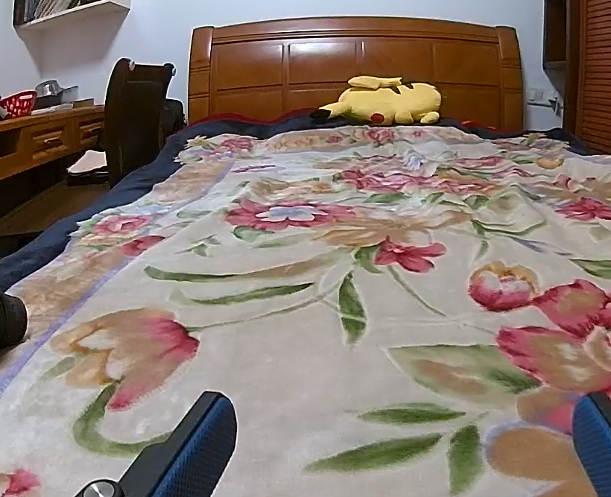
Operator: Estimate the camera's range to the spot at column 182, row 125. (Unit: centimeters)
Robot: 180.6 centimeters.
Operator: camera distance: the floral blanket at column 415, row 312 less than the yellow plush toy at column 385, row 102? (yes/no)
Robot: Yes.
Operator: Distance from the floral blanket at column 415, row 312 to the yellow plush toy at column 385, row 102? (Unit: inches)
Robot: 52.7 inches.
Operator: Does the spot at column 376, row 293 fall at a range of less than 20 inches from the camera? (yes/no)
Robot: Yes.
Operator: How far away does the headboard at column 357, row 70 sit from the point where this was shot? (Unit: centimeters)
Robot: 172.7 centimeters.
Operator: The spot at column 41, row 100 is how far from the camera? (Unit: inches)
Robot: 67.2 inches.
